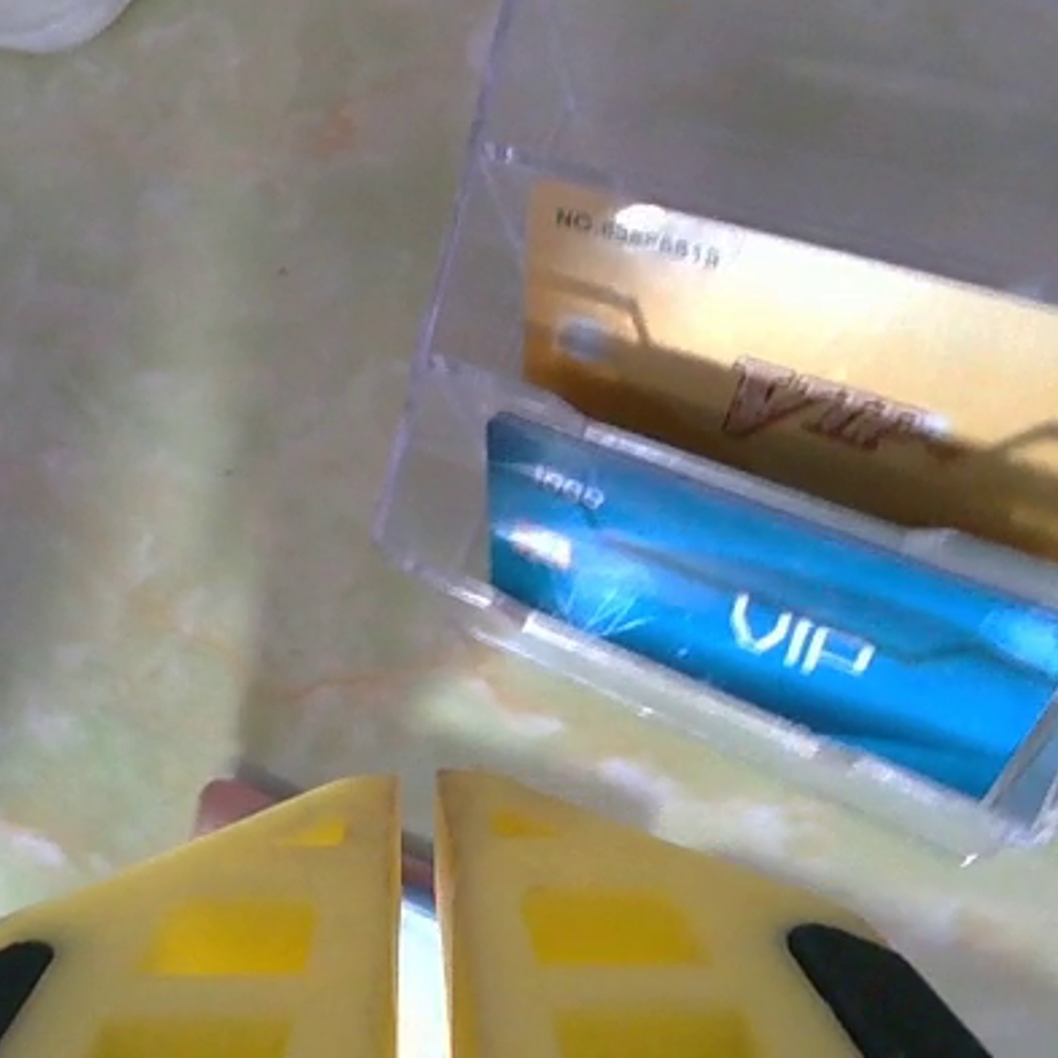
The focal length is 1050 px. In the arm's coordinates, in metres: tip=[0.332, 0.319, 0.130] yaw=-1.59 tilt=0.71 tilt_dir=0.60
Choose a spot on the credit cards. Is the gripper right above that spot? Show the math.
Credit cards: at (784, 623)
Going straight down, the gripper lands at: (674, 681)
Gap right in the picture ≈ 0.021 m
Gap up in the picture ≈ 0.011 m
Picture right, in the arm's axes = (cos(yaw), sin(yaw)) = (cos(-1.59), sin(-1.59)) = (-0.019, -1.000)
Picture up, in the arm's axes = (-sin(yaw), cos(yaw)) = (1.000, -0.019)
Move = gap right · picture right + gap up · picture up = 0.021 · (-0.019, -1.000) + 0.011 · (1.000, -0.019) = (0.011, -0.021) m
Goal = tip + move = (0.332, 0.319) + (0.011, -0.021) = (0.343, 0.298) m
Distance to move = √(0.011² + (-0.021)²) = 0.024 m
Lined up (within 0.02 m)? 0.024 ≥ 0.02, so no
